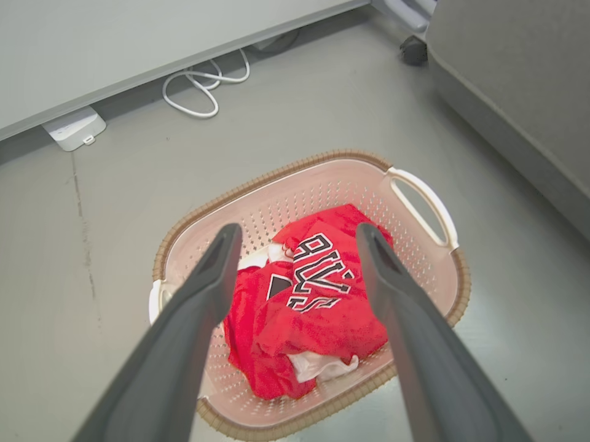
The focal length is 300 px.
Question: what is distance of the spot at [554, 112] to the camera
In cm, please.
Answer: 35.3 cm

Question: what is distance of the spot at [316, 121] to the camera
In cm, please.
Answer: 58.9 cm

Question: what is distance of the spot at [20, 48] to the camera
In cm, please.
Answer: 43.3 cm

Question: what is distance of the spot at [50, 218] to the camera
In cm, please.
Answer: 51.9 cm

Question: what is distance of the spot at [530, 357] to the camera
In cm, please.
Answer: 38.9 cm

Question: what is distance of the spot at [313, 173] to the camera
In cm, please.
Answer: 37.4 cm

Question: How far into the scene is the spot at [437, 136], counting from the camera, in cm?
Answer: 56.2 cm

